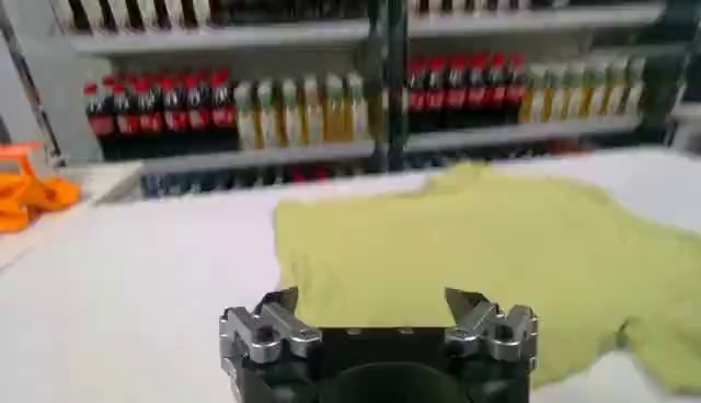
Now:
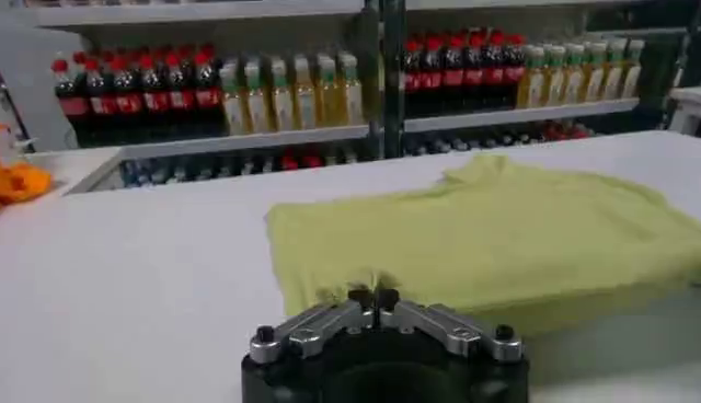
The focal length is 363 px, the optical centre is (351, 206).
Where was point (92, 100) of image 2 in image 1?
[118, 119]
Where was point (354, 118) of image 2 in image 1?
[360, 135]
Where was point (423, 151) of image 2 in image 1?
[428, 166]
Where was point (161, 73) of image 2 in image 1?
[181, 95]
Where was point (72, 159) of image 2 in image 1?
[99, 173]
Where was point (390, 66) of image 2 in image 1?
[394, 87]
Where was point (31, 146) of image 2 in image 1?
[63, 162]
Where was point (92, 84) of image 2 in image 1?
[118, 105]
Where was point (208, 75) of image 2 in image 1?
[224, 95]
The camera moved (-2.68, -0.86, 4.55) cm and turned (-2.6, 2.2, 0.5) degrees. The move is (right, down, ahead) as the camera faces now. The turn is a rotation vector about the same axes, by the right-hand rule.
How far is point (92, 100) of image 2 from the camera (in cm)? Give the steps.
Match in image 1: (118, 119)
Lens distortion: small
With the camera's turn undone = (118, 119) rotated by (2.6, -2.2, -0.5) degrees = (94, 101)
Shift in x = 94 - 92 = 2 px, too small to triangulate
Depth ≈ 98.1 cm
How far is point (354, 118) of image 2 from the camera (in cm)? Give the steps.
Match in image 1: (360, 135)
Lens distortion: small
With the camera's turn undone = (360, 135) rotated by (2.6, -2.2, -0.5) degrees = (345, 118)
Shift in x = 345 - 354 = -9 px, too small to triangulate
Depth ≈ 113.0 cm
